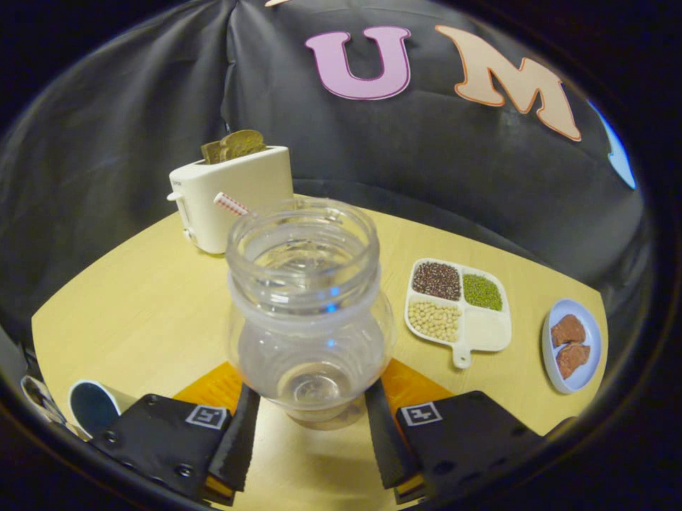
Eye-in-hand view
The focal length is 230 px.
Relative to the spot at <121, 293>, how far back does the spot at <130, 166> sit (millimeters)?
Roughly 169 millimeters
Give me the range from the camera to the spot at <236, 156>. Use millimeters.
Roughly 346 millimeters
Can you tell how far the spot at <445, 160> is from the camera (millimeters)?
Roughly 474 millimeters
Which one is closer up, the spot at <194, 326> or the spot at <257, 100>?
The spot at <194, 326>
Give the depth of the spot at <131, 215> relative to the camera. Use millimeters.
Roughly 522 millimeters
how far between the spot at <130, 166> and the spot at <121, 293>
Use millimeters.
Roughly 508 millimeters
